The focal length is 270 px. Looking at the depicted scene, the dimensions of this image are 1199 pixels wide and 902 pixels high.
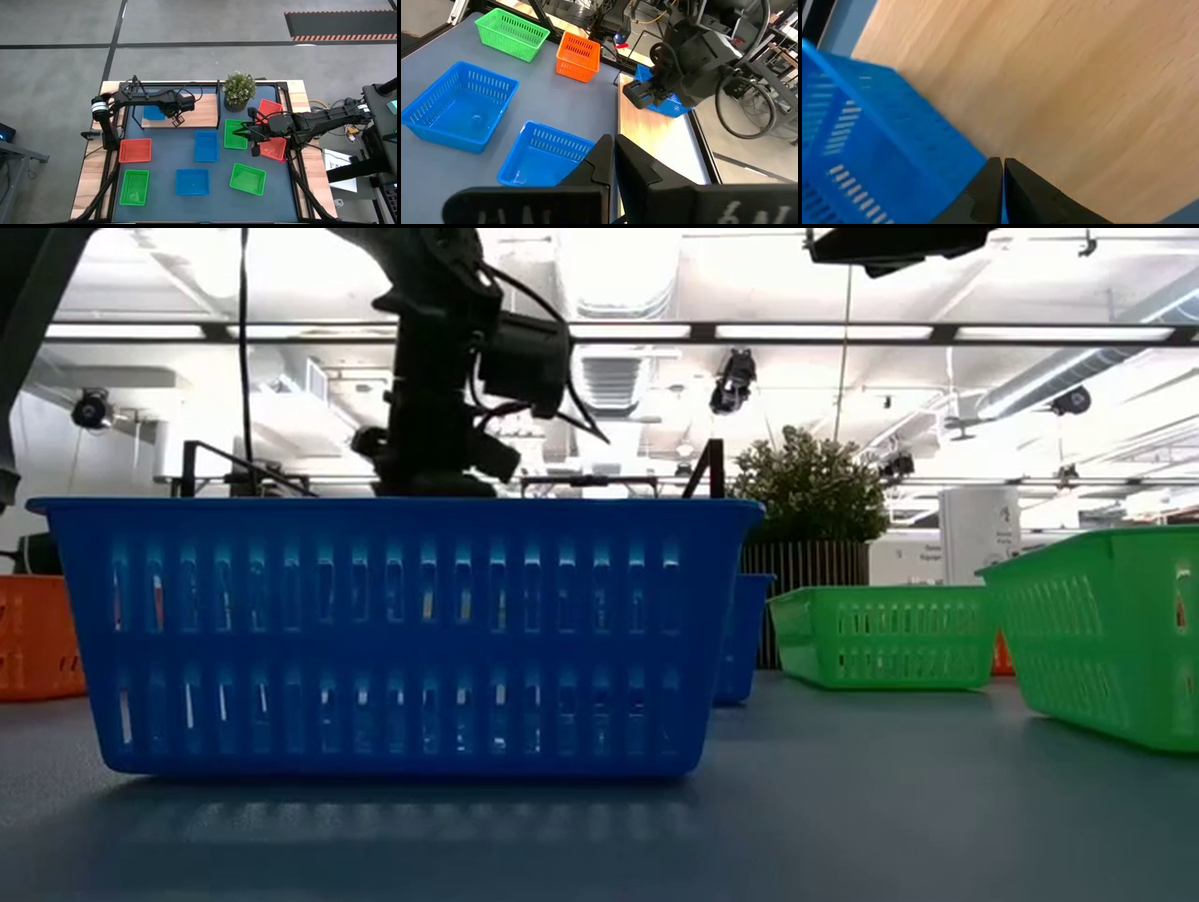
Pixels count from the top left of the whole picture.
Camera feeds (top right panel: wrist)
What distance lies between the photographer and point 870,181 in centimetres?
19.5

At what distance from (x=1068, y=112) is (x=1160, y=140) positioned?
43mm

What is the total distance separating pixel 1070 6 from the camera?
13.1cm

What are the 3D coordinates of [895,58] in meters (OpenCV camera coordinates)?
(-0.069, -0.035, 0.172)

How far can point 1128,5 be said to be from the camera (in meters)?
0.124

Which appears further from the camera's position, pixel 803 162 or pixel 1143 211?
pixel 803 162

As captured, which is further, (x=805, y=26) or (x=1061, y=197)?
(x=805, y=26)

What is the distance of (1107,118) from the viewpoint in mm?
136

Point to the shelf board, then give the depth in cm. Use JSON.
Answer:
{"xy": [1067, 78], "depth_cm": 13.9}

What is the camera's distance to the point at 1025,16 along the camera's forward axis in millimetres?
139

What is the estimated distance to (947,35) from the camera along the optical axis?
0.156m

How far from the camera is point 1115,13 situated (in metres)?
0.126

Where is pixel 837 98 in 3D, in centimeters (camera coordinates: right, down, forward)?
(-10.0, -0.9, 15.6)

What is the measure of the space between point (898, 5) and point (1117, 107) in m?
0.139

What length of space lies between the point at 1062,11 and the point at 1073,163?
7.7cm

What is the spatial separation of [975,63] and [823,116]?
10.0 cm

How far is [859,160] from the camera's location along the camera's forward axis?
193 millimetres

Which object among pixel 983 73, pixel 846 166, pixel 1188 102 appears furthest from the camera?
pixel 846 166
